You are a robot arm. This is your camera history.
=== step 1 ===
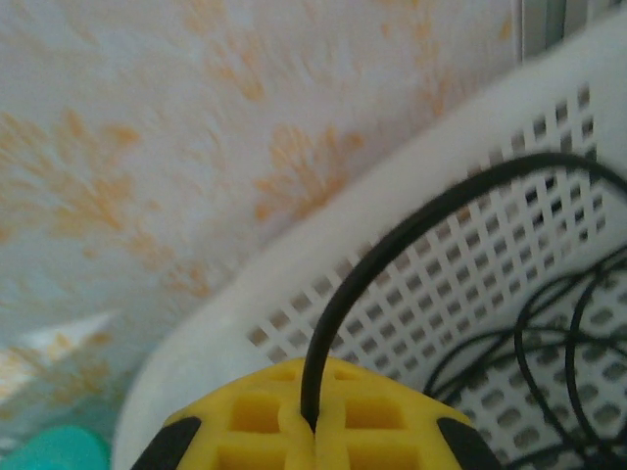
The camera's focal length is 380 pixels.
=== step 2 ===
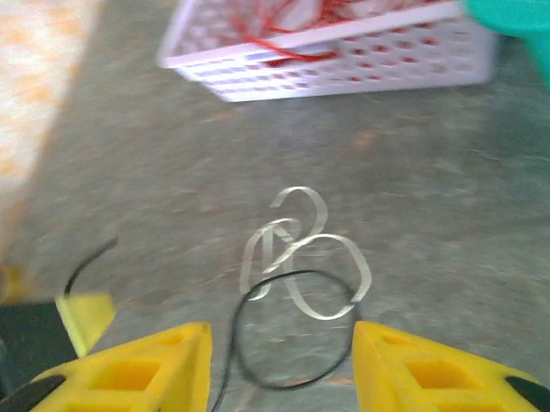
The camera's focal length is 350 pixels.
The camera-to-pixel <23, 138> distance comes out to 62.1 cm.
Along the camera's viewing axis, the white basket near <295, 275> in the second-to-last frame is 13.7 cm out.
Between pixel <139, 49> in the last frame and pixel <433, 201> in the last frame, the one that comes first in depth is pixel <433, 201> in the last frame.
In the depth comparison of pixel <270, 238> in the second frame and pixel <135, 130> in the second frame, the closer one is pixel <270, 238> in the second frame.
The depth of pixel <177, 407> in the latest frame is 6.6 cm.
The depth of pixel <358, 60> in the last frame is 23.4 cm.
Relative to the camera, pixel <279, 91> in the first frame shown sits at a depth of 14.3 cm.
